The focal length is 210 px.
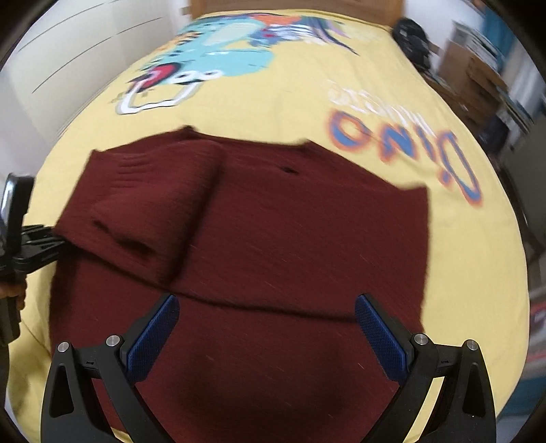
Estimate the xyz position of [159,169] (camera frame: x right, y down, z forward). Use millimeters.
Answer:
(-129, -75, 216)

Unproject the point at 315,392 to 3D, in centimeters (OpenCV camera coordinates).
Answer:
(4.2, 14.5, 14.8)

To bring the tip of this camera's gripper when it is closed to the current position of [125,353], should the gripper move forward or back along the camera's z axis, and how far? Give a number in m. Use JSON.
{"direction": "back", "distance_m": 0.074}

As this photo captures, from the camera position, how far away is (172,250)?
0.180m

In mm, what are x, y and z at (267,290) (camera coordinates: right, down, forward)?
(-2, 51, 182)

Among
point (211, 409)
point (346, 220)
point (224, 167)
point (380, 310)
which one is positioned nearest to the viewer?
point (380, 310)

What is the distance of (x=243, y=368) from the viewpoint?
0.518 feet

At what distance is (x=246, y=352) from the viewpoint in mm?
164

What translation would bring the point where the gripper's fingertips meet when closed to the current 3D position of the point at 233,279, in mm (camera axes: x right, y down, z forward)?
(-34, 6, 58)

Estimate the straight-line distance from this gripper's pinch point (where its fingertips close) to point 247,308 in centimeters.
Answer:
6.6

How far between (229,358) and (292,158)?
23.2cm

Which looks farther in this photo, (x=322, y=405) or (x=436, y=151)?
(x=436, y=151)

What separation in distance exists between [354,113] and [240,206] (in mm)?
291

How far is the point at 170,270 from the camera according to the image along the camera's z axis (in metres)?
0.180

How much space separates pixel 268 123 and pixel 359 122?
16.3 centimetres

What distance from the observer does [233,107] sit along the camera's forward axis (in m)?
0.323

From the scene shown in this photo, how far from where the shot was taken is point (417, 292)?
6.77 inches

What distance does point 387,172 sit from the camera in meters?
0.260

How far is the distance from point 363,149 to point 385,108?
0.201m

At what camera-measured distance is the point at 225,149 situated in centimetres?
25.8

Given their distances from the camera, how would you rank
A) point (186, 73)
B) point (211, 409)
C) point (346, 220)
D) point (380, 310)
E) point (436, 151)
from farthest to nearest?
point (186, 73) > point (436, 151) > point (346, 220) > point (211, 409) > point (380, 310)

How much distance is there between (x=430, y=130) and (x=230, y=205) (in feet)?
1.569

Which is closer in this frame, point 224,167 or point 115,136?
point 224,167

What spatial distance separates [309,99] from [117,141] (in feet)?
1.254

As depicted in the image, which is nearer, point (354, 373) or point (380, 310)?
point (380, 310)

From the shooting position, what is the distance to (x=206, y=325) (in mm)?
174

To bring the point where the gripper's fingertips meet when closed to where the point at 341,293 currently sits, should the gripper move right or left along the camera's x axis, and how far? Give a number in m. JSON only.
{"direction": "right", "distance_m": 0.064}
